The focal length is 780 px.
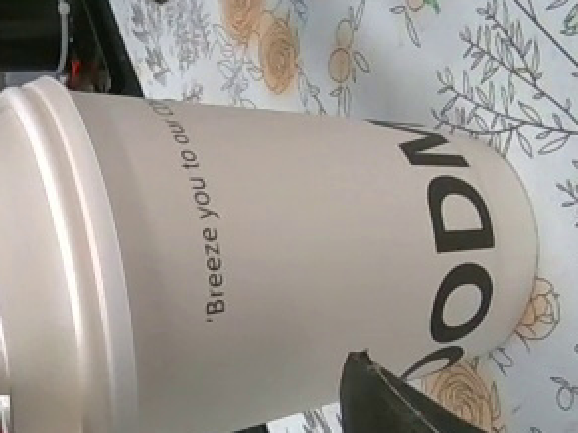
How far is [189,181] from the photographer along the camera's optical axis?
147 millimetres

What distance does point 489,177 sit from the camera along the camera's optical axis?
19.6 centimetres

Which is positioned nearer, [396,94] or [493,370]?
[493,370]

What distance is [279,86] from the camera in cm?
30.3

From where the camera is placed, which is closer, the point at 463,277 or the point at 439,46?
the point at 463,277

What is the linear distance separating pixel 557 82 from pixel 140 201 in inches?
4.09

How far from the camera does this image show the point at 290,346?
0.511 feet

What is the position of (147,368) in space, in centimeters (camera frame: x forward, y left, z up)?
(13.6, 2.5, -2.7)

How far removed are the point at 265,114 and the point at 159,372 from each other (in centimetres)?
6.8

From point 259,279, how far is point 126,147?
3.5cm

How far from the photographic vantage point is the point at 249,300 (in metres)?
0.147

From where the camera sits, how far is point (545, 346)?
0.195 meters

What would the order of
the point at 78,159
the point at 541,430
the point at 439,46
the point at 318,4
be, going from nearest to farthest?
1. the point at 78,159
2. the point at 541,430
3. the point at 439,46
4. the point at 318,4

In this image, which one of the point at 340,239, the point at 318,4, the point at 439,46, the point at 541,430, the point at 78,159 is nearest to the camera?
the point at 78,159

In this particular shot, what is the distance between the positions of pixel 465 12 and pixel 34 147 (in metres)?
0.125

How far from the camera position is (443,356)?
0.628 feet

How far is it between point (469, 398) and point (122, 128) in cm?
12.7

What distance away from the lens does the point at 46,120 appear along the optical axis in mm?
141

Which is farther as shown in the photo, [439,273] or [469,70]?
[469,70]

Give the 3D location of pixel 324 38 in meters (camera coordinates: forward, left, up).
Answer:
(0.274, -0.011, 0.060)

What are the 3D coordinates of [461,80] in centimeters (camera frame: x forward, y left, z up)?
(21.7, -4.4, 3.5)

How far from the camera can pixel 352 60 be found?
260 mm

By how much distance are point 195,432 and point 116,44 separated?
14.72 inches
